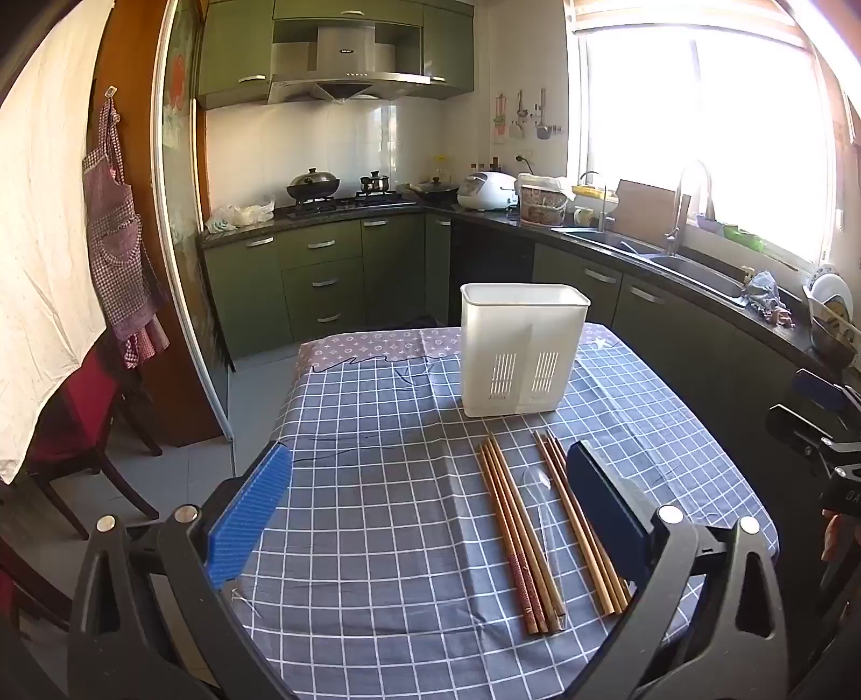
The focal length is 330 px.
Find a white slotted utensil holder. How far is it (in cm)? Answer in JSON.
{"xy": [521, 355], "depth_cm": 36.7}
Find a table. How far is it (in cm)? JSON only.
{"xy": [376, 408], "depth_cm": 43.2}
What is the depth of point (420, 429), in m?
0.399
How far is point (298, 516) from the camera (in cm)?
28.4
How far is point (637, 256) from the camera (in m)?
0.910
